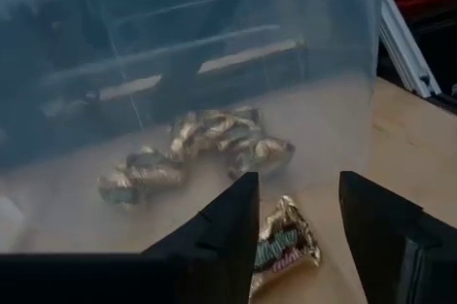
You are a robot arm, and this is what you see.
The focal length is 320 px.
**Question:** To move the small gold foil-wrapped candy @ (265, 157) onto the spot of the gold foil candy @ (121, 192) by the shortest path, which way does it go in the image, right or left?
**Answer:** Left

**Question:** Would a block dropped immediately to the image-right of the gold foil candy @ (121, 192) crowd the space between the gold foil candy @ (121, 192) and the small gold foil-wrapped candy @ (265, 157)?
**Answer:** Yes

